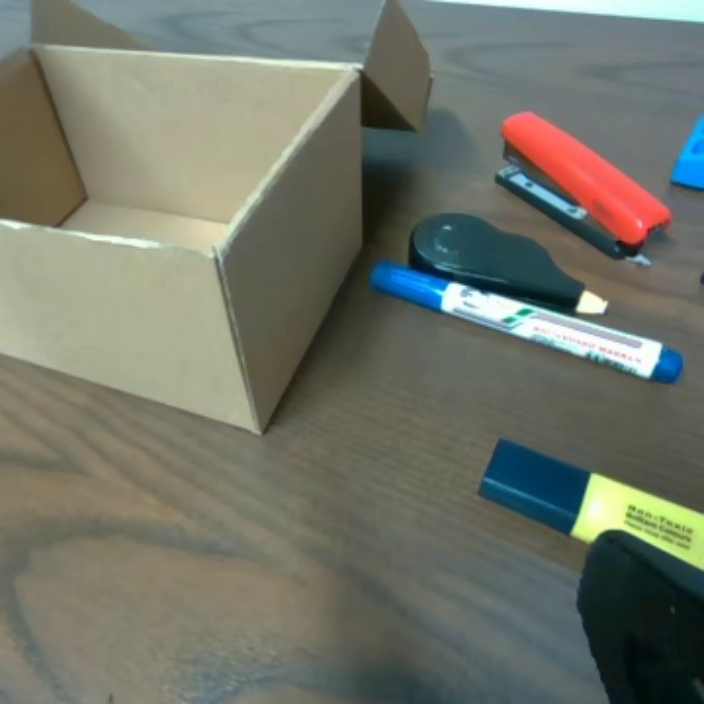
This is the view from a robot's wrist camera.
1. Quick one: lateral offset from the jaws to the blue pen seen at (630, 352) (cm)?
Right by 14.7 centimeters.
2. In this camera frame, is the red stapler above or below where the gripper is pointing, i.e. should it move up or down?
Up.
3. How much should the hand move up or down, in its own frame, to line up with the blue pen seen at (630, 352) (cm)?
Down by 3.9 centimeters.
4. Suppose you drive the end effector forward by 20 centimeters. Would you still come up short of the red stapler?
Yes.
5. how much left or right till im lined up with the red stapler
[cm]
Right by 14.6 centimeters.
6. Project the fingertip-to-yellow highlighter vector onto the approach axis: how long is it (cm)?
10.9 centimeters.
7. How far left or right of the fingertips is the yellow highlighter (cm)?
Right by 9.6 centimeters.
